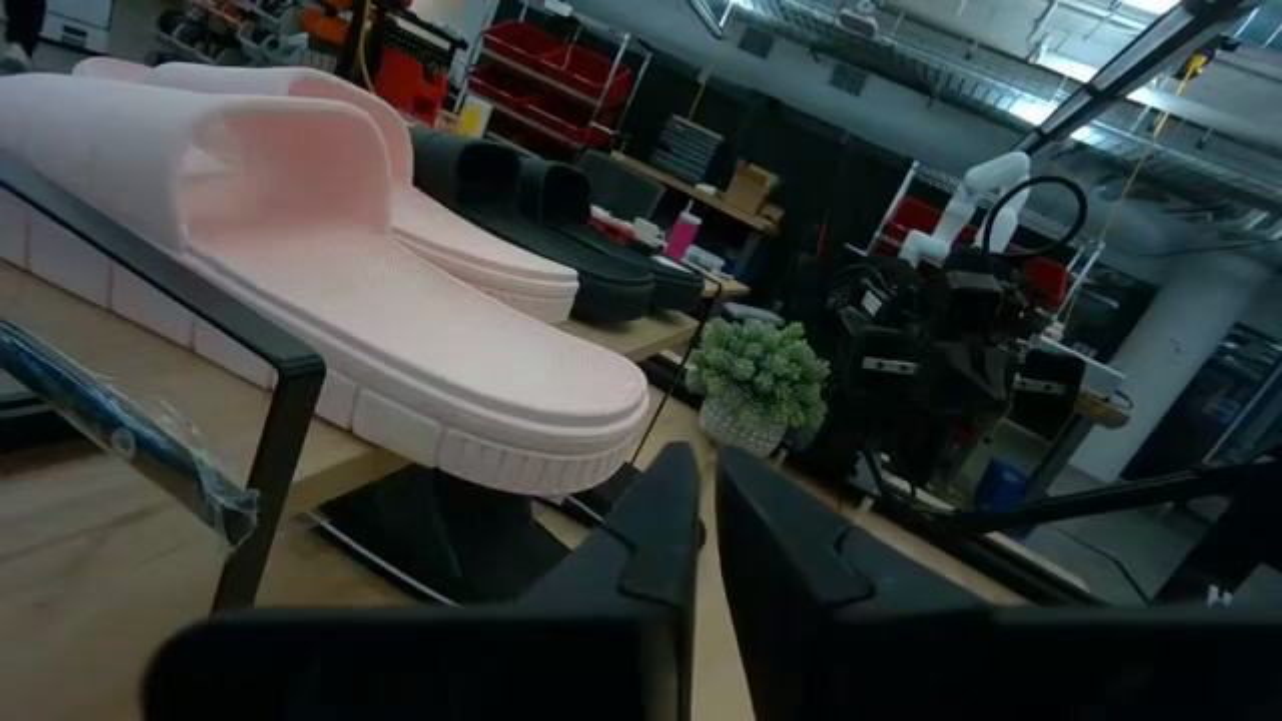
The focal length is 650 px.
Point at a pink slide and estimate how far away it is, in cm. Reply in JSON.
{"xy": [361, 301], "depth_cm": 19.6}
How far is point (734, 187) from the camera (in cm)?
441.3
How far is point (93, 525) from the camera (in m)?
0.279
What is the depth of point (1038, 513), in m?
0.719
